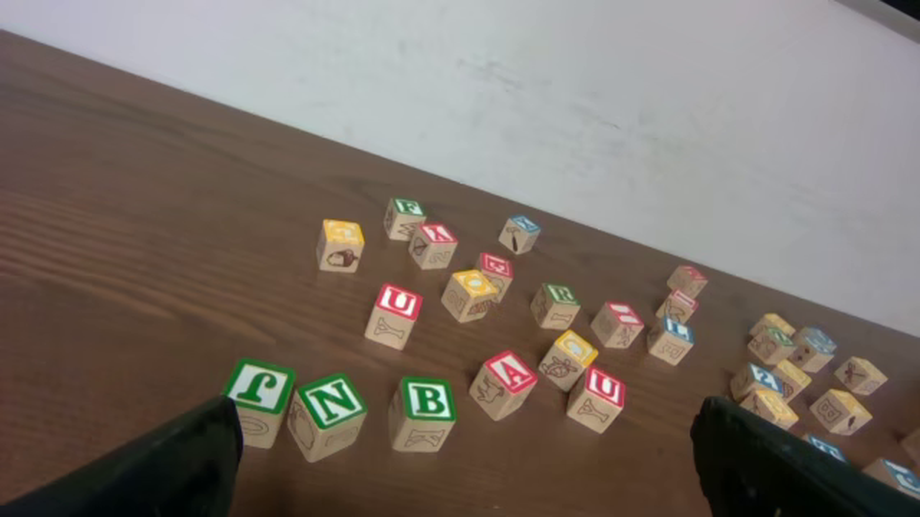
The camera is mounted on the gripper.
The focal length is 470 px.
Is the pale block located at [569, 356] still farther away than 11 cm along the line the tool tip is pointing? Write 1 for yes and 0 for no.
1
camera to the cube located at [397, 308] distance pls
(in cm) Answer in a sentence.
Its depth is about 32.3 cm.
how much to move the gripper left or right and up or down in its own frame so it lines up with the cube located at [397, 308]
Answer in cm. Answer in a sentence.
You'd move 4.5 cm left and 10.0 cm down.
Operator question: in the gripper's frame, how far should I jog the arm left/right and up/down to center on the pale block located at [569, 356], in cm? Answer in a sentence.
It's 8.1 cm right and 15.0 cm down.
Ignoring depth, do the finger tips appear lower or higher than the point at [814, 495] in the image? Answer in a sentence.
The finger tips are higher in the image.
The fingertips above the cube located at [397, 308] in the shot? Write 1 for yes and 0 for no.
0.
